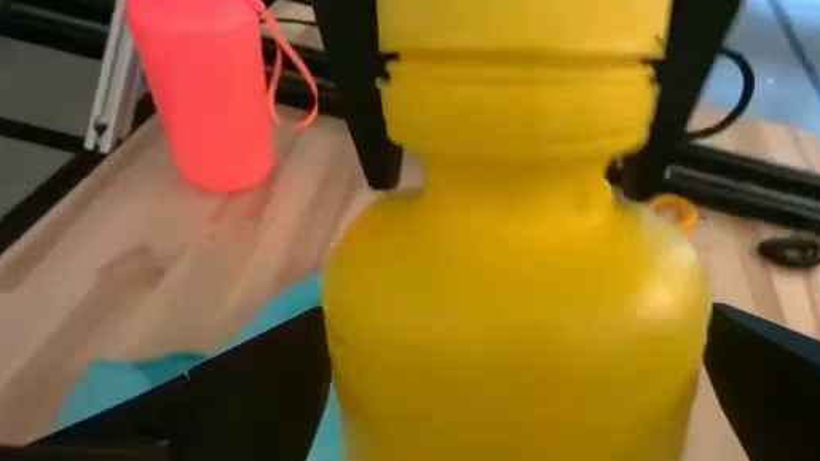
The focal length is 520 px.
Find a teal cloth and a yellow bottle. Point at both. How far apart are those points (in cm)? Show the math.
Teal cloth: pixel (117, 382), depth ≈ 26.0 cm
Yellow bottle: pixel (517, 297), depth ≈ 7.2 cm
Difference across the image ≈ 19.9 cm
Depth difference = 26.0 - 7.2 = 18.8 cm
Distance = √(difference across the image² + depth difference²) = √(19.9² + 18.8²) = 27.4 cm
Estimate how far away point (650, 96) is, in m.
0.079
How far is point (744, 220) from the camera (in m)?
0.477
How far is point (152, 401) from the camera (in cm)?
6.6
